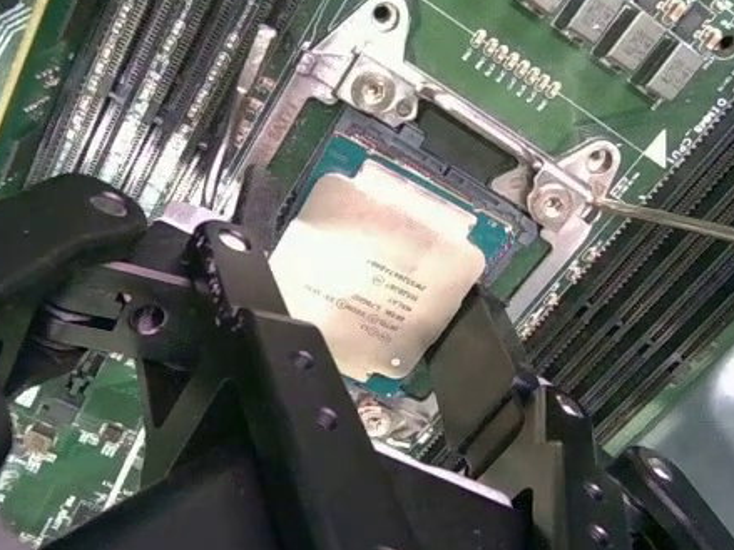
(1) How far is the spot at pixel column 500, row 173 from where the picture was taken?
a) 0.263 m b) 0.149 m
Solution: b
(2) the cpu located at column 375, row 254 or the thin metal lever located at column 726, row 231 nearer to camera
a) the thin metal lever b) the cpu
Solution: a
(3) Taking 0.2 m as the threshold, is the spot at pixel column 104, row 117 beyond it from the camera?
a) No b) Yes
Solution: a
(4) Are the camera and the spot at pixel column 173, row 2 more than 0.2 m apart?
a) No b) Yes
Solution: a
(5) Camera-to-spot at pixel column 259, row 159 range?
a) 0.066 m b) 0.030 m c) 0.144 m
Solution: c
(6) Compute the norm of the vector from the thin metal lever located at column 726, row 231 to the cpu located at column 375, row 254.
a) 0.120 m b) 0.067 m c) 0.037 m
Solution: b
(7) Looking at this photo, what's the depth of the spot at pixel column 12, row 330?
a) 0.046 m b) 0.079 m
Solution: b
